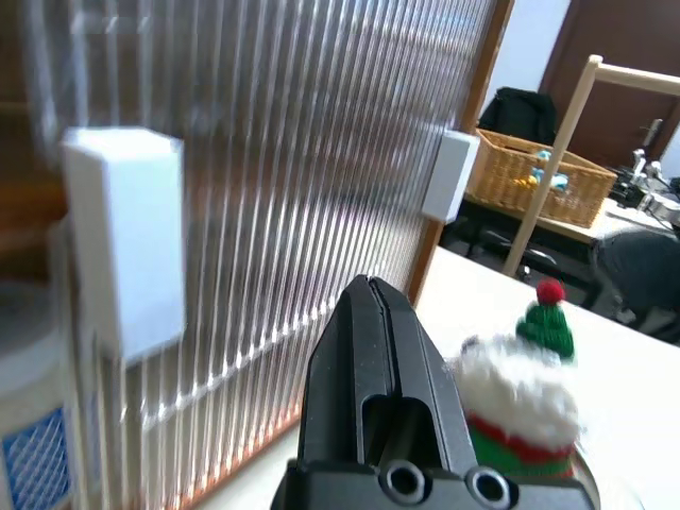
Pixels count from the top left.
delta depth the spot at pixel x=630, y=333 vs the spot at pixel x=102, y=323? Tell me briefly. About 433 millimeters.
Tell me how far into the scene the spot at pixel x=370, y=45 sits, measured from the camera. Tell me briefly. About 177 millimeters.
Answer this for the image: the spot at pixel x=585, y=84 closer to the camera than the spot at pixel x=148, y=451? No.
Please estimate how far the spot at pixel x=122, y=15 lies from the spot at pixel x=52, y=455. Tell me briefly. I get 131 millimeters.
